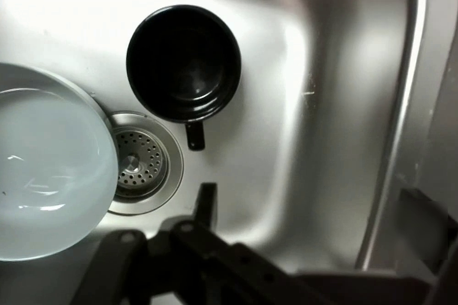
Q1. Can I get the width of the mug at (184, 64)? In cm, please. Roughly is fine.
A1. 9cm

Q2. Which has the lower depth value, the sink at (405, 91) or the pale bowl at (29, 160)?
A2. The sink

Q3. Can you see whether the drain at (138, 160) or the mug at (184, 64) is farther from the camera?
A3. The drain

